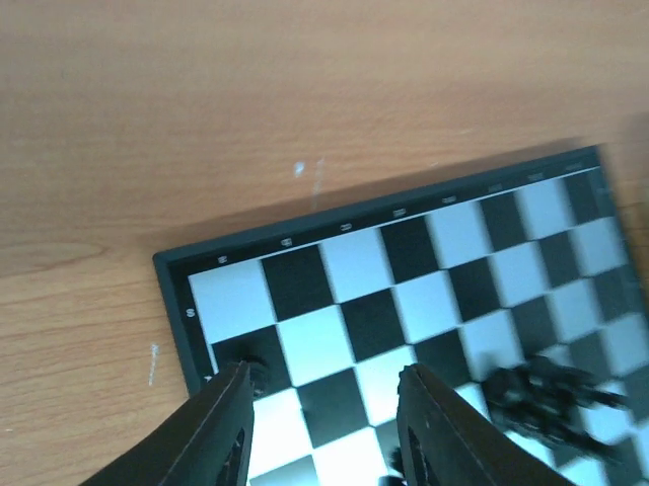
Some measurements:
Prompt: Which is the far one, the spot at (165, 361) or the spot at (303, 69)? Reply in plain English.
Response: The spot at (303, 69), I'd say.

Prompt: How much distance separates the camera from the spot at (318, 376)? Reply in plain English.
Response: I'd say 0.191 m.

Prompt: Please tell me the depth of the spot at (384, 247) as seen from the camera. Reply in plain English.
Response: 0.207 m from the camera.

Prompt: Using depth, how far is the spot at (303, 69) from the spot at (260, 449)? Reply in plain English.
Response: Estimated: 0.199 m.

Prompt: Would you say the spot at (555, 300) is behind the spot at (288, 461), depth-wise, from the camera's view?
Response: Yes.

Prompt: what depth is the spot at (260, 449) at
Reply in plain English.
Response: It's about 0.181 m away.

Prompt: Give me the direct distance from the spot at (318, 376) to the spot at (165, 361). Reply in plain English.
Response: The distance is about 0.074 m.

